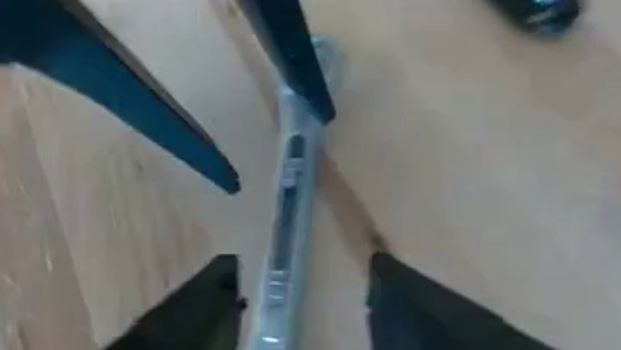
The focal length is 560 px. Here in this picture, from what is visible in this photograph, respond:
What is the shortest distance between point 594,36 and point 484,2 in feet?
0.116

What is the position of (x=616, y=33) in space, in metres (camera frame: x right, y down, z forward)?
(0.093, -0.043, 0.178)

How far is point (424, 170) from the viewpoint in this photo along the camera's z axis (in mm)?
167

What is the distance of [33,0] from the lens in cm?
11.5

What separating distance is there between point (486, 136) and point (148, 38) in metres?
0.129

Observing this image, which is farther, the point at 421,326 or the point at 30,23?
the point at 30,23

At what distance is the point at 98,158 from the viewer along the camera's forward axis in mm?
188

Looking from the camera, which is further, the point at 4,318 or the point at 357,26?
the point at 357,26

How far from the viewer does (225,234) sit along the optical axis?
0.547ft

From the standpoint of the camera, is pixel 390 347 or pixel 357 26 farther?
pixel 357 26

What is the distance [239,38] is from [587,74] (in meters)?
0.114

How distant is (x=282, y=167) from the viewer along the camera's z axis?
0.571 ft

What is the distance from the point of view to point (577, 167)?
0.525ft

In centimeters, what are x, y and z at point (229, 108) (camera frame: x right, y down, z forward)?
(-2.8, -2.3, 18.9)

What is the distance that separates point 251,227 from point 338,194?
2.8 centimetres

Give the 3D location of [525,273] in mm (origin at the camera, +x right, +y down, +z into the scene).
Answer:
(55, 25, 148)

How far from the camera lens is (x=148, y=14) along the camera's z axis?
0.716ft

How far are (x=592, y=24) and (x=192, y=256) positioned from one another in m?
0.143

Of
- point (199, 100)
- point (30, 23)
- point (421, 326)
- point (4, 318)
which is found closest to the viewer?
point (421, 326)

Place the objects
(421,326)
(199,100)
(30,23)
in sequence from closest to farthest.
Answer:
(421,326) < (30,23) < (199,100)

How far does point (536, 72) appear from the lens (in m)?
0.176

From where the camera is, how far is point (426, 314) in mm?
79

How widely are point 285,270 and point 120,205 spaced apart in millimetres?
61
